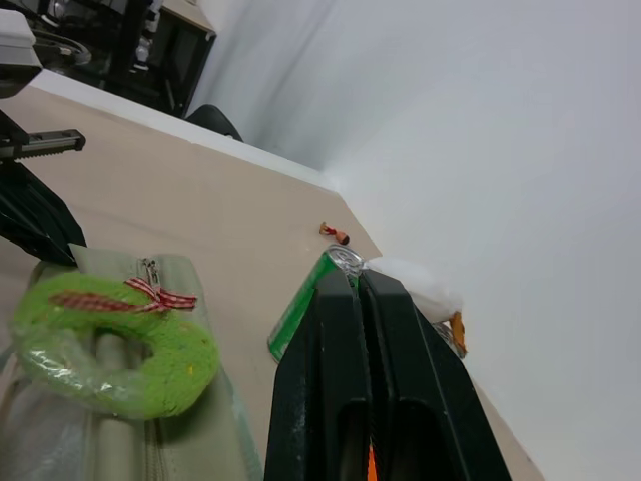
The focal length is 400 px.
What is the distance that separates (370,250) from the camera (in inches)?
31.12

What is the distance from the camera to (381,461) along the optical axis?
65mm

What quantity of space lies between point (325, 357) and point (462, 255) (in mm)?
646

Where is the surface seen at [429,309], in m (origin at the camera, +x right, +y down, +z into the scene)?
(0.109, 0.064, 0.379)

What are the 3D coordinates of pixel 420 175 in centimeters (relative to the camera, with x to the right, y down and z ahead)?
(20.2, -13.0, 75.9)

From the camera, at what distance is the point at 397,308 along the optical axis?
0.076m

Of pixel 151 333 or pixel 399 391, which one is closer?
pixel 399 391

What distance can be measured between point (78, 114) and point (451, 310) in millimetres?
620

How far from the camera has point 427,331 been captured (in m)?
0.073

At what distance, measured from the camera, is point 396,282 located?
8.5 centimetres

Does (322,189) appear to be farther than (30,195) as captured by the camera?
Yes

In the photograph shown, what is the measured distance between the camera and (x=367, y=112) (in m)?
0.903

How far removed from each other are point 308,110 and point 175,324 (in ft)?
3.204

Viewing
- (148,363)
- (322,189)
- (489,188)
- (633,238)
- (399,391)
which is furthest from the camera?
(322,189)

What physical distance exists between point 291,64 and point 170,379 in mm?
1212

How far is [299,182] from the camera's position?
2.932ft

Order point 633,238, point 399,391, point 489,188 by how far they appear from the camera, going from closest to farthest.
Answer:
point 399,391 < point 633,238 < point 489,188

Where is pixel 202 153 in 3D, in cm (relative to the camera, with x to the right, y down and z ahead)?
(-21.4, -17.0, 74.6)

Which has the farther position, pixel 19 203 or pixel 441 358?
pixel 19 203

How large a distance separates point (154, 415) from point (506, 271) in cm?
55.6

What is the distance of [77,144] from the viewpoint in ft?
0.840

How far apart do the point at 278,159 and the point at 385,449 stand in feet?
2.991

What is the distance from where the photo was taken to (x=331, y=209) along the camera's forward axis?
2.827ft
